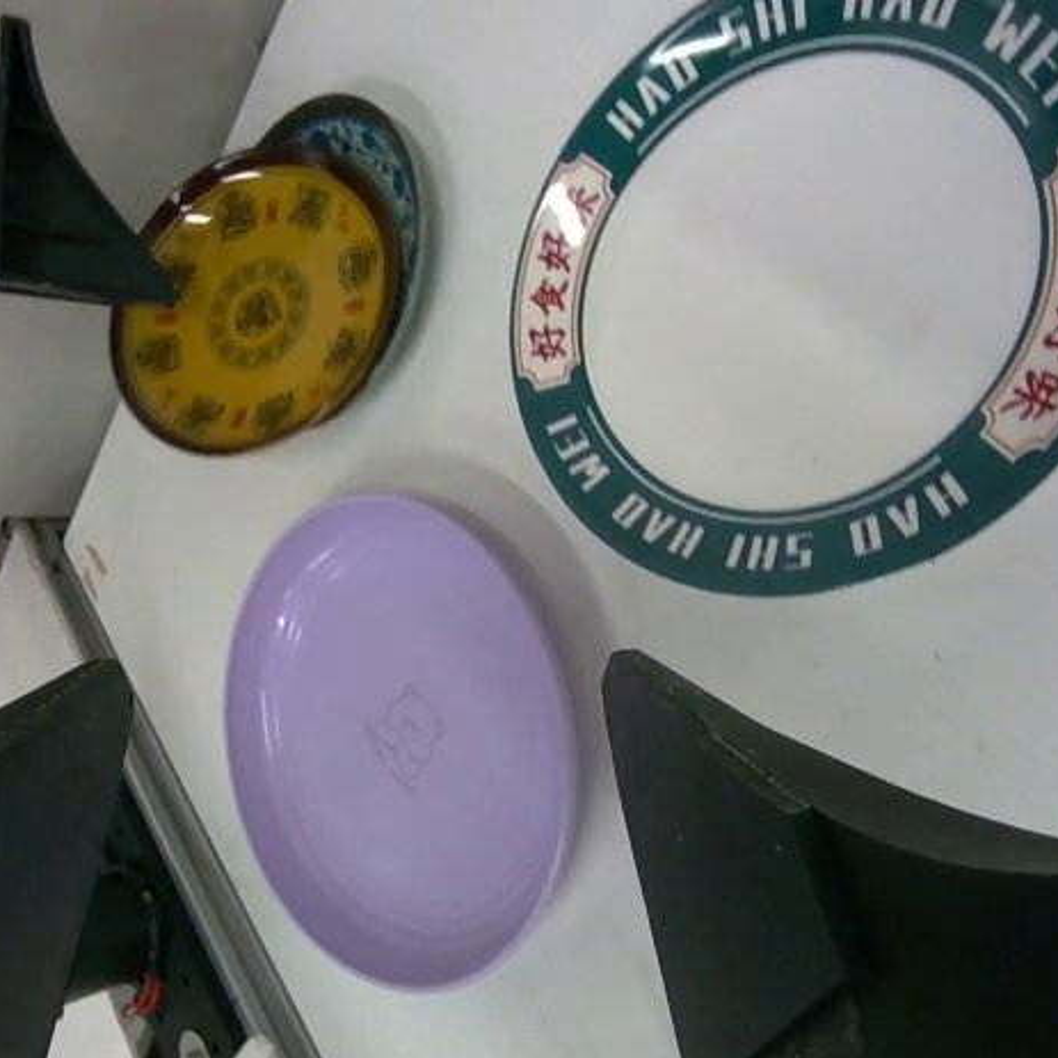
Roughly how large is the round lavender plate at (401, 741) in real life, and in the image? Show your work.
Real span ≈ 19.2 cm
Edge pixels: (401, 497), (401, 986)
Span in the image = 986 − 497 = 489 px
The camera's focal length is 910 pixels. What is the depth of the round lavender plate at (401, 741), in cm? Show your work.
Depth = focal length × real span ÷ span in the image = 910 × 19.2 ÷ 489 = 35.7 cm
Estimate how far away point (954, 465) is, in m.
0.228
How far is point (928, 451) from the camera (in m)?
0.234
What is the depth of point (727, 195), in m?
0.274
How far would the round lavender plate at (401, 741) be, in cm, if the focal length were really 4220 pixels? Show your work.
Depth = focal length × real span ÷ span in the image = 4220 × 19.2 ÷ 489 = 165.7 cm
